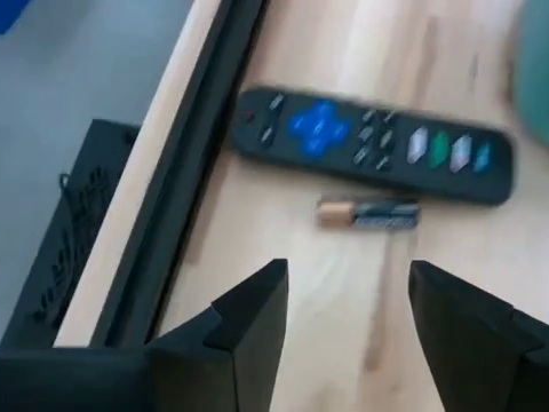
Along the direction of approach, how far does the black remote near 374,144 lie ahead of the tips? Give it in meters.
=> 0.079 m
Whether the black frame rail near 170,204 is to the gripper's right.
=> No
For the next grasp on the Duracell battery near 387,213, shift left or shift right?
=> Right
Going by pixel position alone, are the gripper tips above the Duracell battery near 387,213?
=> No
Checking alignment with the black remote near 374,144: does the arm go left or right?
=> Right
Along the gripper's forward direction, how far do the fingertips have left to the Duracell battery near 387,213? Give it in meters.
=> 0.067 m
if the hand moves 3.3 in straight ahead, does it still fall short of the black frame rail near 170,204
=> No
